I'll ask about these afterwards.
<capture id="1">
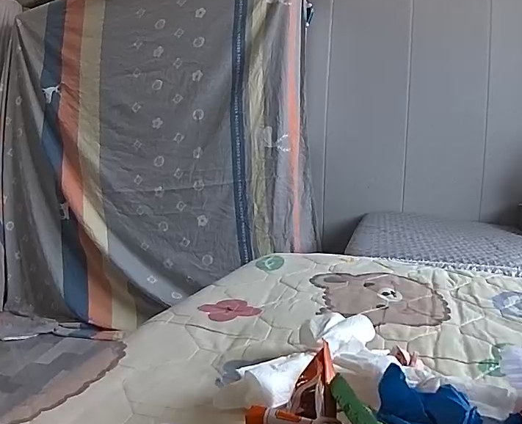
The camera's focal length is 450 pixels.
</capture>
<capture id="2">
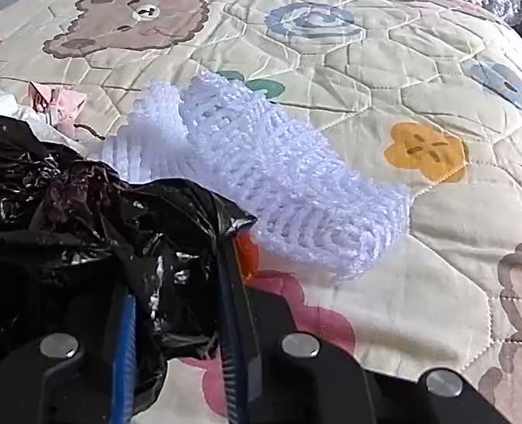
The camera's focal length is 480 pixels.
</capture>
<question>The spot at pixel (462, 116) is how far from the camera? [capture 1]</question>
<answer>2.03 m</answer>
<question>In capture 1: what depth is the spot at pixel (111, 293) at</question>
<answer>1.99 m</answer>
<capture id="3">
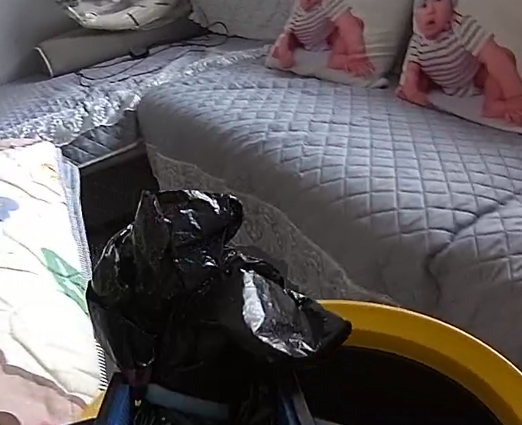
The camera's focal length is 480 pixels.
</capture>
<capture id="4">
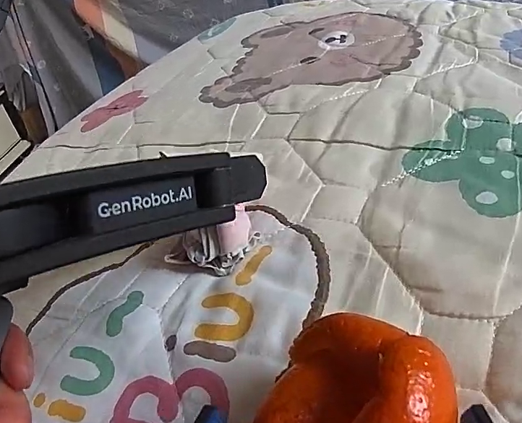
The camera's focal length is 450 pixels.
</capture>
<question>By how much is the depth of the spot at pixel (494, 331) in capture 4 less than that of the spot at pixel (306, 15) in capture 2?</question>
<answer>0.39 m</answer>
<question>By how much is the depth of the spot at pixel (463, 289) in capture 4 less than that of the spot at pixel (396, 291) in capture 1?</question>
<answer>0.49 m</answer>
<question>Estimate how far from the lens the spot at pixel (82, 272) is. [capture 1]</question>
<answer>2.02 m</answer>
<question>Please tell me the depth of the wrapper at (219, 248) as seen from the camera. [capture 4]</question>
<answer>0.19 m</answer>
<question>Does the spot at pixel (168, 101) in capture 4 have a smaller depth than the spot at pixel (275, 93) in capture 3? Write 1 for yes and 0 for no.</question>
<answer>1</answer>
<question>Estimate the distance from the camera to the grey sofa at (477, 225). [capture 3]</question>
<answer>0.53 m</answer>
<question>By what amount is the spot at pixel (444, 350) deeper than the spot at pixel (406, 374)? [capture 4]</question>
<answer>0.04 m</answer>
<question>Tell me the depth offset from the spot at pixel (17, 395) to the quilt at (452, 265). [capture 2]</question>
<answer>0.18 m</answer>
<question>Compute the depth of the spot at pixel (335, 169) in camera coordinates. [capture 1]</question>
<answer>2.22 m</answer>
